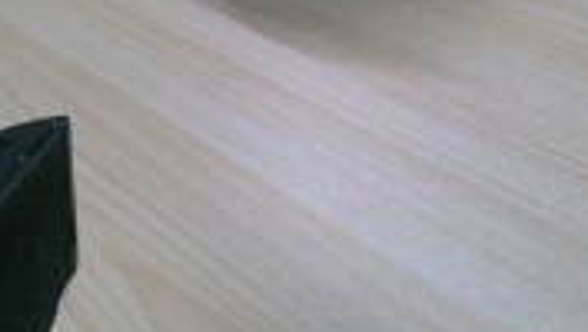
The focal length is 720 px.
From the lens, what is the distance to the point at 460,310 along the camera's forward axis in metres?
0.15

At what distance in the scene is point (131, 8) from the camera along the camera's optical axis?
0.821 feet

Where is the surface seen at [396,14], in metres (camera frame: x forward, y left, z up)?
(0.214, -0.031, 0.045)

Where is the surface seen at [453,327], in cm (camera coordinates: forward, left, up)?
(15.2, -3.3, -3.3)

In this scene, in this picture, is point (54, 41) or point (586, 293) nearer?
point (586, 293)

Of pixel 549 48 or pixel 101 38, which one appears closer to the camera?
pixel 549 48

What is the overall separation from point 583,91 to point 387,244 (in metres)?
0.06

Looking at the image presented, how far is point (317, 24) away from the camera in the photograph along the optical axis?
220mm

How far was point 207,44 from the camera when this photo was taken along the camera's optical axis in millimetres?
227

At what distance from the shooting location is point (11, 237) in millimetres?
77

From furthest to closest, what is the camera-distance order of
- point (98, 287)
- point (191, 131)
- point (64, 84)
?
point (64, 84)
point (191, 131)
point (98, 287)

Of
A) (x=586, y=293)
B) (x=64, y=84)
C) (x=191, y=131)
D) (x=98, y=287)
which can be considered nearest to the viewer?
(x=586, y=293)

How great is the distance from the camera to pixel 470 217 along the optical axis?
16.7 centimetres

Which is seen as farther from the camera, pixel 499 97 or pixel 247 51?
pixel 247 51

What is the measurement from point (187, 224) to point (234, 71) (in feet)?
0.18

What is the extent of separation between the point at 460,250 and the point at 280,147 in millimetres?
56

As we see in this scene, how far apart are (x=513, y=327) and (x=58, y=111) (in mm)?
149

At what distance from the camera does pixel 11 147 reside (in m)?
0.09

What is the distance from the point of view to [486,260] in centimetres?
15.9

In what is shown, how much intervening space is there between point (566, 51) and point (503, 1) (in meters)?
0.03

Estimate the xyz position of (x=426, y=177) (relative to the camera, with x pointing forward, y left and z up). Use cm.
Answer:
(17.6, -3.2, -0.3)

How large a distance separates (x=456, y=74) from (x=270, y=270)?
73 mm

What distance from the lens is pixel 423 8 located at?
214mm
